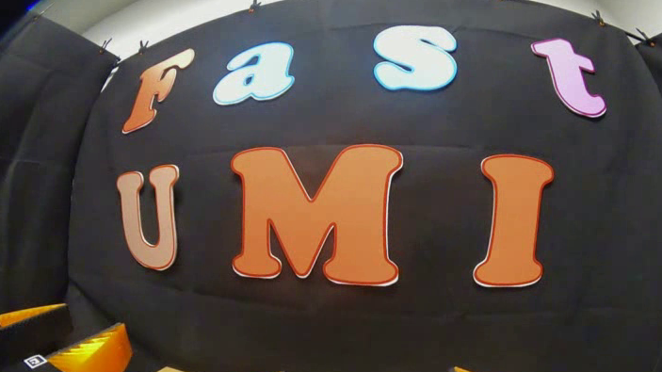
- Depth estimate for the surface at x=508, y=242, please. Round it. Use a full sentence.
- The surface at x=508, y=242 has a depth from the camera of 54 cm.
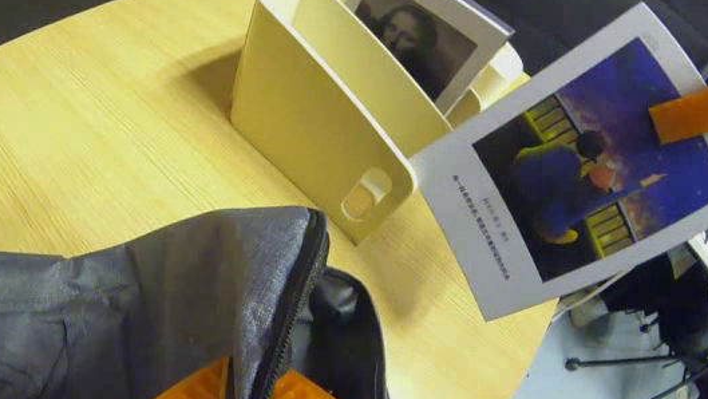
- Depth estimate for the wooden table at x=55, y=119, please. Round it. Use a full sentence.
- The wooden table at x=55, y=119 has a depth from the camera of 38 cm.
